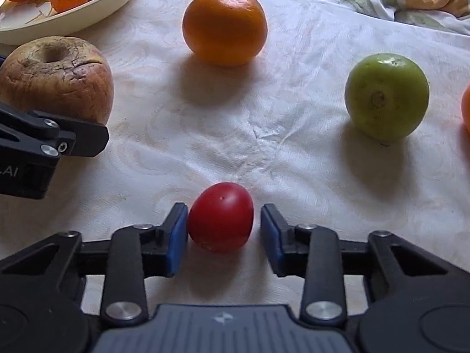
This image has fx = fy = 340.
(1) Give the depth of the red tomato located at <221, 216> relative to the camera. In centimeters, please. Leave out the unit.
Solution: 12.7
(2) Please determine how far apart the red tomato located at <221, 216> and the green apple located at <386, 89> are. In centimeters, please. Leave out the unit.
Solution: 11.3
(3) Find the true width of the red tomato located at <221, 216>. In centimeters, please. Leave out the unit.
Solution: 2.5
